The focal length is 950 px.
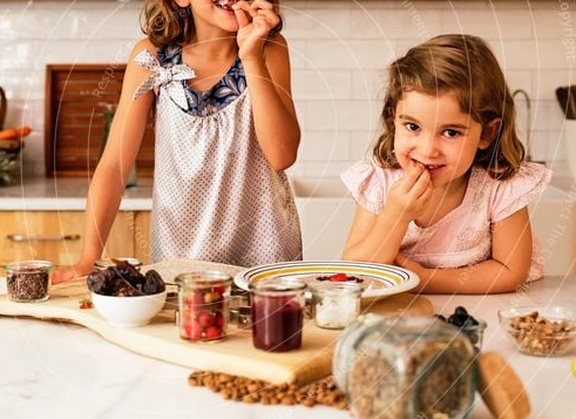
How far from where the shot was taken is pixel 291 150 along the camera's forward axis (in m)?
1.84

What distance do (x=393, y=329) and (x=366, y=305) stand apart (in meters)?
0.40

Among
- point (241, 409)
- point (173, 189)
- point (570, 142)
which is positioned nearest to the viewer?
point (241, 409)

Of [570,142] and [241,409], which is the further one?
[570,142]

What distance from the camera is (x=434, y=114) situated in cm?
170

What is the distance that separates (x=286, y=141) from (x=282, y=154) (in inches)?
1.2

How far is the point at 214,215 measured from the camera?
1.92 metres

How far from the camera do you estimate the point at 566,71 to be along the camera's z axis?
326cm

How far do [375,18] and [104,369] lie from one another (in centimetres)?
229

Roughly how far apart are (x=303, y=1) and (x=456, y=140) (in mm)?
1557

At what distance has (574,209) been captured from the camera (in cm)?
272

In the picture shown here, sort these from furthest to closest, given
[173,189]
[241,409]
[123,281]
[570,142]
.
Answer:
1. [570,142]
2. [173,189]
3. [123,281]
4. [241,409]

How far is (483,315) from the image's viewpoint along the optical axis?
1.41 meters

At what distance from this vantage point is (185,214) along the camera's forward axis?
6.38 feet

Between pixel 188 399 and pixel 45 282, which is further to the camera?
pixel 45 282

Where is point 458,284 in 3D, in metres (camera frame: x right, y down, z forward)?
(0.28, 0.12, 1.57)

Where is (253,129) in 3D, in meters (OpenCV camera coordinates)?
(-0.07, -0.17, 1.96)

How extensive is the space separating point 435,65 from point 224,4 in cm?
43

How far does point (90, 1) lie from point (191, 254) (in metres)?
1.52

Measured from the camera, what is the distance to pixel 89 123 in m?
3.17

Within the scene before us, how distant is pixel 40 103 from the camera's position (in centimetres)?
320

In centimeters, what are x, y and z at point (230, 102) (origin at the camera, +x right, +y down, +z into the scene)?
(-12, -22, 195)
